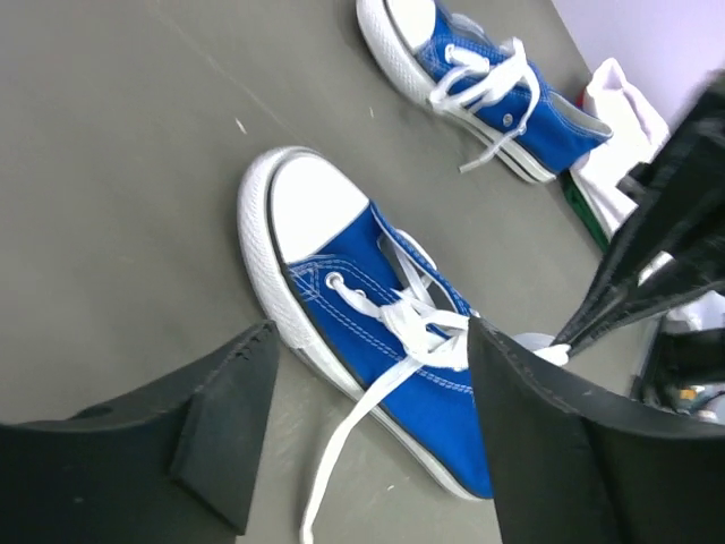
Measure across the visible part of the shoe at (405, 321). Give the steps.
Physical span ≈ 10.0 cm
Edges: (290, 346), (470, 308)
Span in the image = √((470 - 290)² + (346 - 308)²) = 184 px
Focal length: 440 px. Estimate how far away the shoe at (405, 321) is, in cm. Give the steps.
Depth = focal length · physical span / span in the image = 440 · 10.0 / 184 = 23.9 cm
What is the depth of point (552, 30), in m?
0.607
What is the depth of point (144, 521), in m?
0.069
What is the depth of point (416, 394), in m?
0.254
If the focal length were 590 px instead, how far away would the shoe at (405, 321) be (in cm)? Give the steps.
Depth = focal length · physical span / span in the image = 590 · 10.0 / 184 = 32.1 cm
